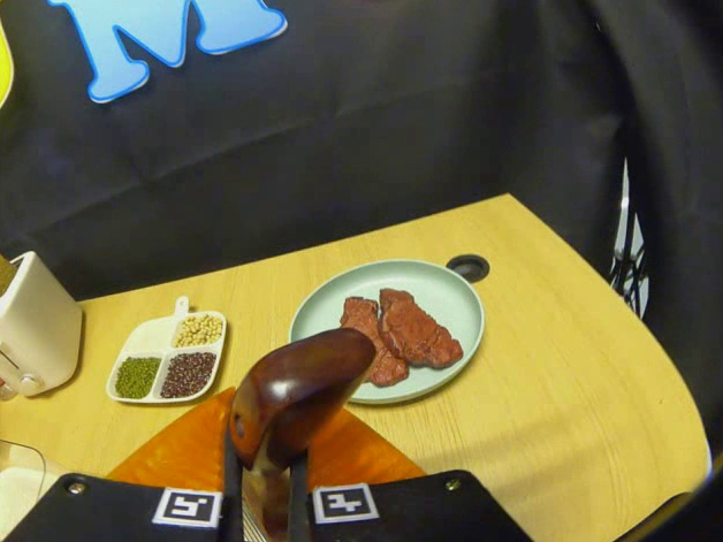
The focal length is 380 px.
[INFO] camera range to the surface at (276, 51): 45.9 centimeters
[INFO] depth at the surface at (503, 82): 52.8 centimeters
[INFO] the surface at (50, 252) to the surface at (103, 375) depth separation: 14.7 centimeters
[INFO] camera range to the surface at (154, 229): 58.4 centimeters
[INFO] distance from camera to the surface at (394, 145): 58.5 centimeters
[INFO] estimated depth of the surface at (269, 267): 54.8 centimeters
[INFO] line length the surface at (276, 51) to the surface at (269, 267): 38.6 centimeters
